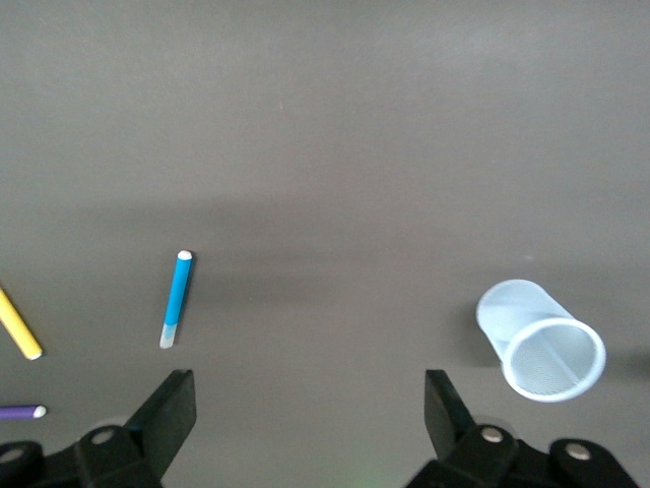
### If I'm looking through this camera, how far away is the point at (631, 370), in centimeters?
Close to 46.9 centimeters.

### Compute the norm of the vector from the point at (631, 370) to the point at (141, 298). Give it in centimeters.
I get 59.6 centimeters.

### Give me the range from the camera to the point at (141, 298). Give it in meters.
0.471 meters from the camera.

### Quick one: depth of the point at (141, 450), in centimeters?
It's 11.3 centimeters away.

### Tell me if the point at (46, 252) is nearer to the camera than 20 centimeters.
No.

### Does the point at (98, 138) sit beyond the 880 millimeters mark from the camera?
No.

